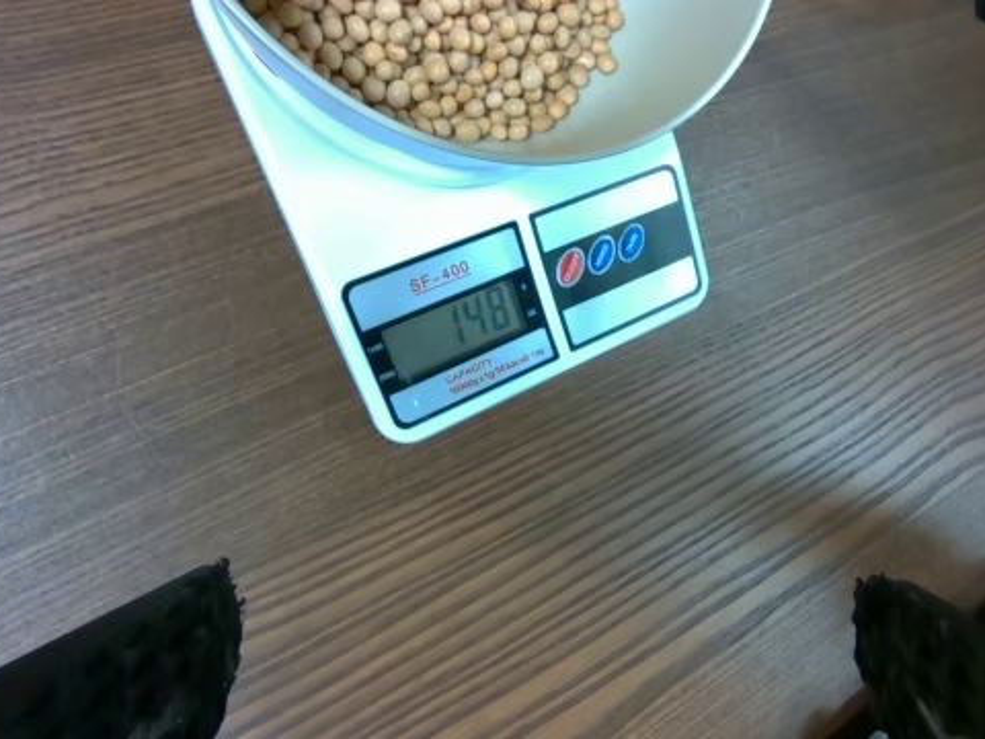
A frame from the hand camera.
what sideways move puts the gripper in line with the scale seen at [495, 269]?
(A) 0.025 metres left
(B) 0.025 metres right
(A)
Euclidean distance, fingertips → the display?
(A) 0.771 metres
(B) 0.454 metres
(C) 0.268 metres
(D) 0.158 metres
(D)
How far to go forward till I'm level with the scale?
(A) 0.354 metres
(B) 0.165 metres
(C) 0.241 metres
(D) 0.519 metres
(B)
